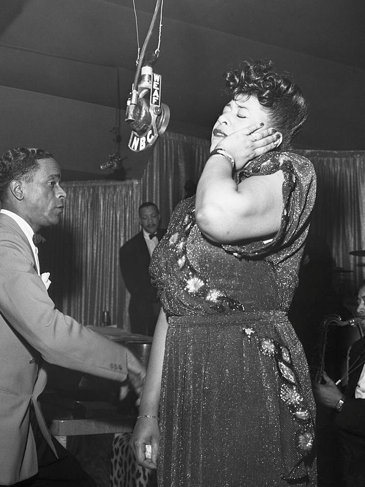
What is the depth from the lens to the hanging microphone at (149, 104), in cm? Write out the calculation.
Opposite edges: (144, 65), (144, 150)
Actual span across the line of sight: about 39.2 cm
Apparent span = 150 - 65 = 85 px
Focal length: about 560 px
Depth = focal length * actual span / apparent span = 560 * 39.2 / 85 = 258.3 cm
